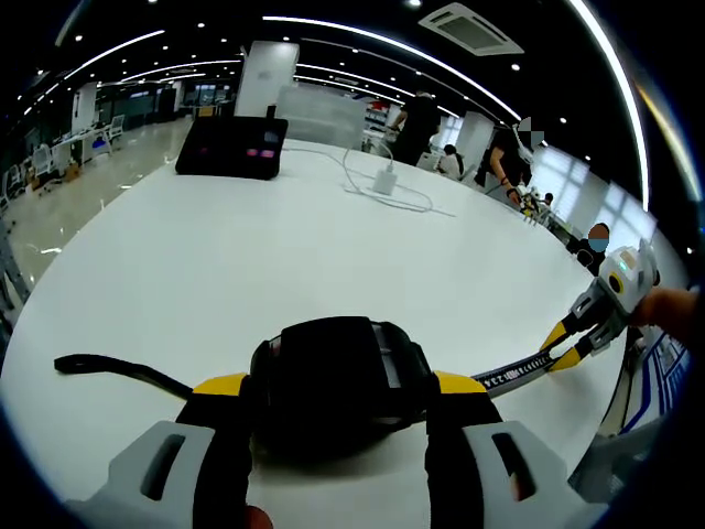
<question>what is distance of the point at (513, 314) to the camera
Round it.</question>
<answer>28 cm.</answer>
<question>If I'm looking through this camera, how far away is the point at (187, 262)? Round it.</question>
<answer>21 cm.</answer>
<question>Which is further off, the point at (509, 259) or the point at (410, 432)?</question>
<answer>The point at (509, 259).</answer>
<question>distance camera the point at (240, 369)
Round it.</question>
<answer>14 cm.</answer>
<question>If I'm looking through this camera, how far away is the point at (397, 236)? Round it.</question>
<answer>36 cm.</answer>
<question>Give me the range from the camera to the point at (475, 337). Round it.</question>
<answer>22 cm.</answer>
<question>Not the pixel distance, the real one: how far is the point at (397, 236) from the point at (513, 314)? Round it.</question>
<answer>22 cm.</answer>
